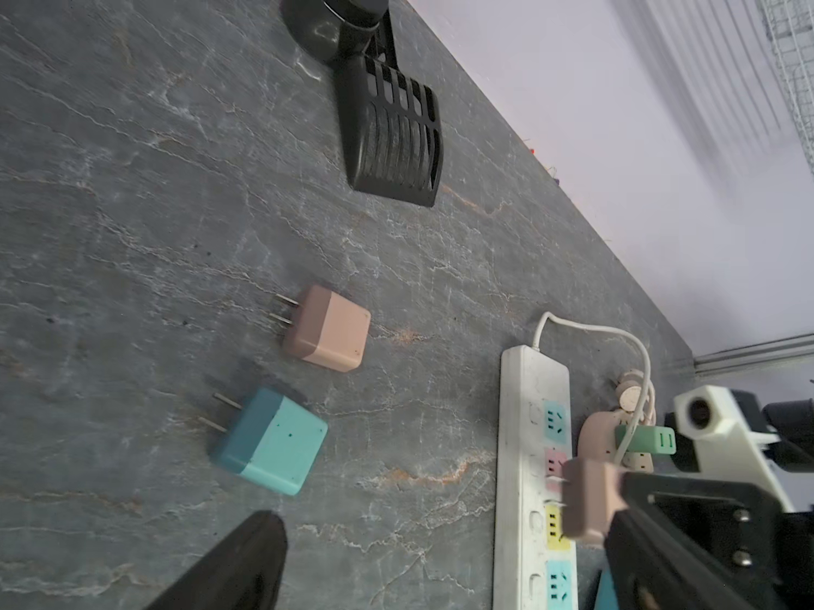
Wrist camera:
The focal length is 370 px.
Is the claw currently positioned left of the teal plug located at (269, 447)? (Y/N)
N.
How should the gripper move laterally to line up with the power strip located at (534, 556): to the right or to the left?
Right.
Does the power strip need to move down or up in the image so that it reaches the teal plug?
Up.
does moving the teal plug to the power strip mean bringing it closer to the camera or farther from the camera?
Farther.
